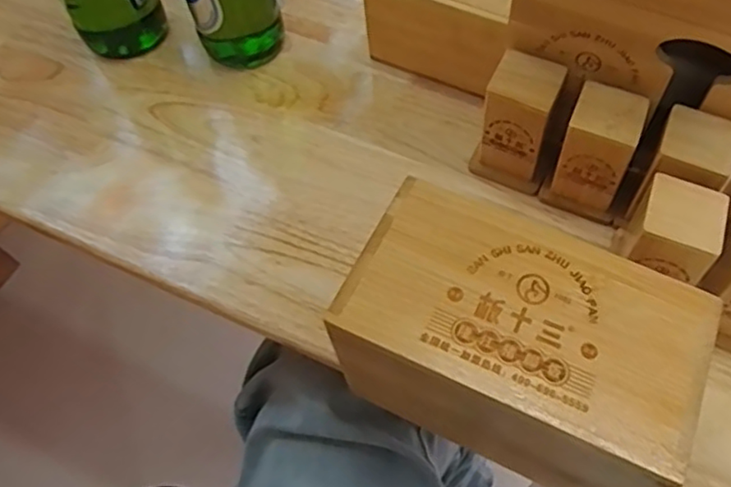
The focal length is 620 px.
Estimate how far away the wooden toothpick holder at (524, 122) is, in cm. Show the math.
Edges: (532, 56), (501, 185)
Physical size ≈ 9.3 cm
Size in pixels = √((532 − 501)² + (185 − 56)²) = 133 px
Distance from the camera = focal length × physical size / size in pixels = 620 × 9.3 / 133 = 43.4 cm
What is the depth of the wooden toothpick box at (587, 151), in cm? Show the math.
Edges: (620, 89), (571, 212)
Physical size ≈ 9.0 cm
Size in pixels = √((620 − 571)² + (212 − 89)²) = 132 px
Distance from the camera = focal length × physical size / size in pixels = 620 × 9.0 / 132 = 42.3 cm
